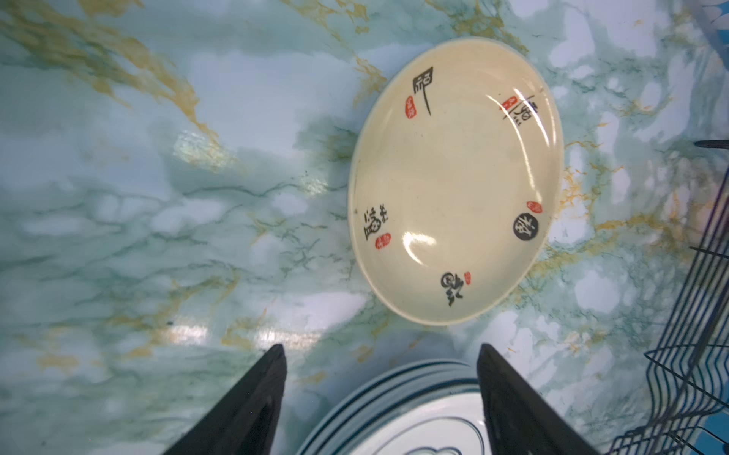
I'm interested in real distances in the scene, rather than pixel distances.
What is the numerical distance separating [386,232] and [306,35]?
101mm

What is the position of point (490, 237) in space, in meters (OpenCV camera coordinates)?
(0.084, 0.017, 0.188)

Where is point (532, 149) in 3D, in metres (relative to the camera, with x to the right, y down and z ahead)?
(0.107, -0.041, 0.176)

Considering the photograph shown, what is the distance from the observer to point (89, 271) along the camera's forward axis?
112 mm

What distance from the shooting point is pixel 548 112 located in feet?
0.53

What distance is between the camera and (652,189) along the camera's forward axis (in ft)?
0.85

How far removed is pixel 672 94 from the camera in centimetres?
23.7

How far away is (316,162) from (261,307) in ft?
0.27

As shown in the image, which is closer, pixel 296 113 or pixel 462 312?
pixel 296 113

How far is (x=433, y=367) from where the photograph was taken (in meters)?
0.17

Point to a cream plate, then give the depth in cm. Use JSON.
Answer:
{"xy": [453, 181], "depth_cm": 17.1}

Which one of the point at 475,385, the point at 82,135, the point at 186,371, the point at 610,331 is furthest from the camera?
the point at 610,331

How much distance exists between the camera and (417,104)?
136 millimetres

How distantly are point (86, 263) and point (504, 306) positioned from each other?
0.868ft

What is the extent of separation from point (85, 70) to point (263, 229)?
0.09m

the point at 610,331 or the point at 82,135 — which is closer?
the point at 82,135

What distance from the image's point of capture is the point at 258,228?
5.25 inches

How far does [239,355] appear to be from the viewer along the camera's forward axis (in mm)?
145
